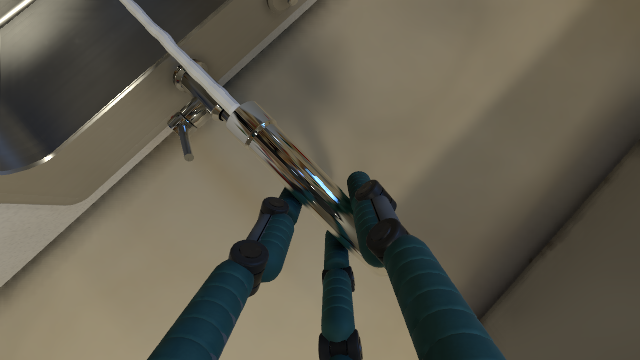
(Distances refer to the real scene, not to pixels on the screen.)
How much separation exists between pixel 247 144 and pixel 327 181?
0.052 m

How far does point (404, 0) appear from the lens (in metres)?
0.471

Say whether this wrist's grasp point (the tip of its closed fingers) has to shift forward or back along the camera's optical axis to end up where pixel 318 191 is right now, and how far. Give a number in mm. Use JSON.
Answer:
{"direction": "back", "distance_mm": 26}

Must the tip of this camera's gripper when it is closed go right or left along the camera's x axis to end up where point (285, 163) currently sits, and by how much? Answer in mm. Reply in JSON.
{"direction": "left", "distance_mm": 25}

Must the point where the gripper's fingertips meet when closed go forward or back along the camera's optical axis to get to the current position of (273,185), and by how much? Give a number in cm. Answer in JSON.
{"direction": "forward", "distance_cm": 26.3}

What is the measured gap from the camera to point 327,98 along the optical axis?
448 mm

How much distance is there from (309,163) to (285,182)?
0.018 m

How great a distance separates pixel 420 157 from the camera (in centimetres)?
43.0

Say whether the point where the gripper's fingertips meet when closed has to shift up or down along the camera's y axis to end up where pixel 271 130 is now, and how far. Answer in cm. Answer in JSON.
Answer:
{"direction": "up", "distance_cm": 5.0}

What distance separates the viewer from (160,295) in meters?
0.408

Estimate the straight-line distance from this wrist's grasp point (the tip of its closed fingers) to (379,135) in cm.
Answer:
30.5

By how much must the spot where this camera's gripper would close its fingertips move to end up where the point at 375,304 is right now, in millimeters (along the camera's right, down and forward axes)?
(83, 177, 234)

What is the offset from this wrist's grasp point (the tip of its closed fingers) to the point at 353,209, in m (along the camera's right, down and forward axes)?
(0.012, -0.005, -0.028)

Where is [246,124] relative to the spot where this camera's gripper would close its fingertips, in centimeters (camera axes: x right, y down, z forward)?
(-4.8, -5.3, -2.3)

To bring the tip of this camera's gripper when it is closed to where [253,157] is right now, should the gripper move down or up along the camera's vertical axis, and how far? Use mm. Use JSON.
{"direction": "up", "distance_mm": 61}

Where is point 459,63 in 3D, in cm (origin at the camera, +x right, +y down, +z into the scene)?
(25.2, -21.1, 45.2)

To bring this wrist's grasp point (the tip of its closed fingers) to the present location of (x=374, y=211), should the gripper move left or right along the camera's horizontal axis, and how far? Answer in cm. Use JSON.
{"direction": "right", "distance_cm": 1.8}

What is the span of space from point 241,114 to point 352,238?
0.317 feet

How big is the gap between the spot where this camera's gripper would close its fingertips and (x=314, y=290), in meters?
0.286

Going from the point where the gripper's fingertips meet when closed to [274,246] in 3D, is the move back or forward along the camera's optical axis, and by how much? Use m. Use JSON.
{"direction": "back", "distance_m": 0.060}
